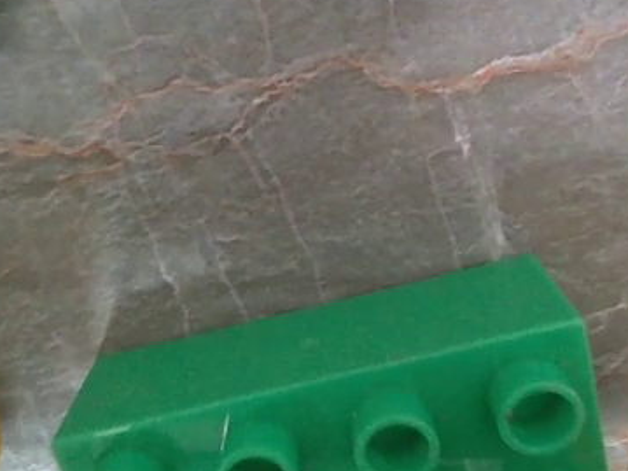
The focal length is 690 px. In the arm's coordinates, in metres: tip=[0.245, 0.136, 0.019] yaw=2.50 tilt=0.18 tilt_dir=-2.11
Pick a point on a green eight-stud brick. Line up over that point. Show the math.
Green eight-stud brick: at (343, 438)
Where the gripper would land: (326, 436)
Error right in the picture ~ 0.002 m
Error up in the picture ~ 0.008 m
Picture right, in the arm's axes = (cos(yaw), sin(yaw)) = (cos(2.50), sin(2.50)) = (-0.801, 0.598)
Picture up, in the arm's axes = (-sin(yaw), cos(yaw)) = (-0.598, -0.801)
Move = error right * picture right + error up * picture up = 0.002 * (-0.801, 0.598) + 0.008 * (-0.598, -0.801) = (-0.006, -0.005) m
Goal = tip + move = (0.245, 0.136) + (-0.006, -0.005) = (0.239, 0.131) m
Length of the move = sqrt((-0.006)**2 + (-0.005)**2) = 0.008 m
Lined up already (within 0.02 m)? 0.008 < 0.02, so yes
